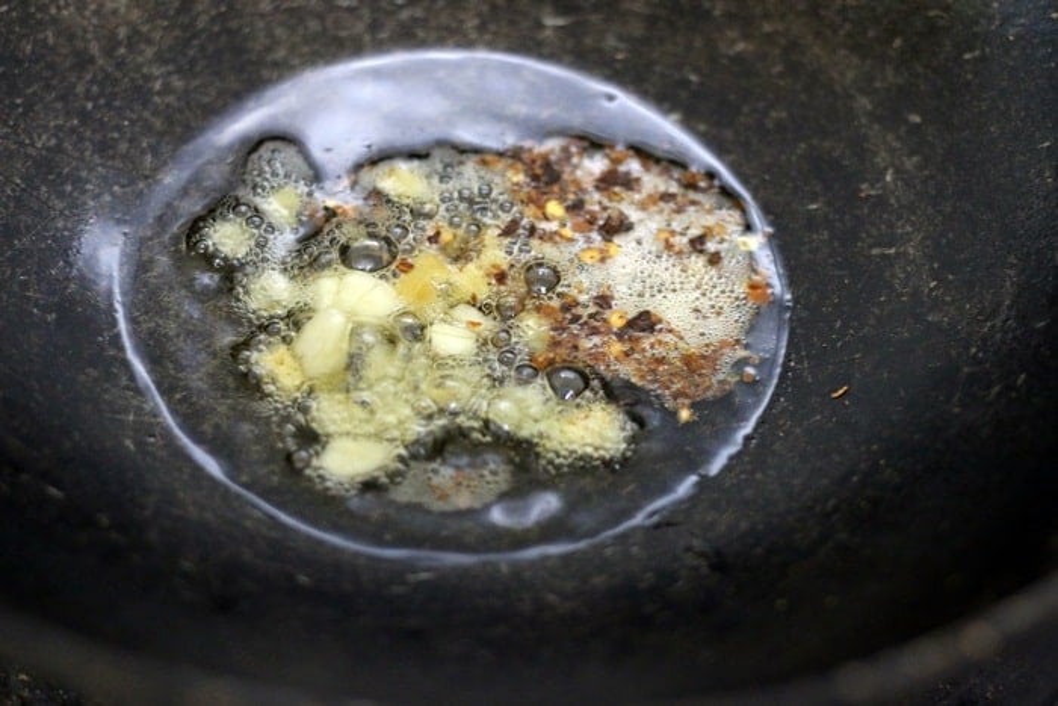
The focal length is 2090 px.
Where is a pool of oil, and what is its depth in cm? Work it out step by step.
Pixel: (334, 147)
Edges: (135, 229), (765, 401)
Apparent size = √((765 - 135)² + (401 - 229)²) = 653 px
Actual size ≈ 10.0 cm
Depth = focal length × actual size / apparent size = 2090 × 10.0 / 653 = 32.0 cm
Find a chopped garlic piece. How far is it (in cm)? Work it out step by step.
Pixel: (354, 457)
Edges: (316, 461), (395, 452)
Apparent size = √((395 - 316)² + (461 - 452)²) = 80 px
Actual size ≈ 1.2 cm
Depth = focal length × actual size / apparent size = 2090 × 1.2 / 80 = 31.4 cm
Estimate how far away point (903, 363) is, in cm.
31.4
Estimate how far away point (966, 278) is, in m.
0.318
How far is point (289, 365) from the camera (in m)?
0.311
